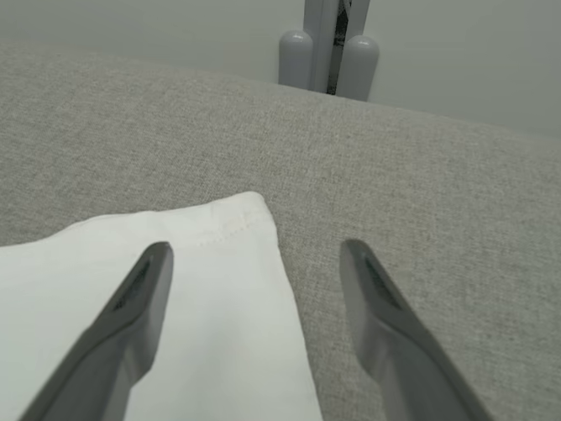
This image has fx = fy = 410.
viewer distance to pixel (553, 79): 433 millimetres
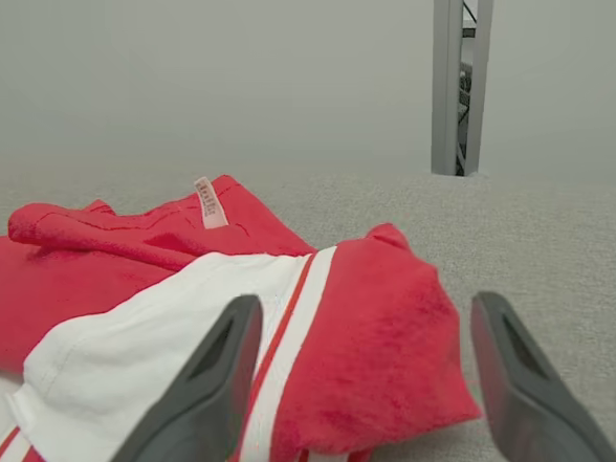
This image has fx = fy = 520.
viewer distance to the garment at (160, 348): 198 millimetres
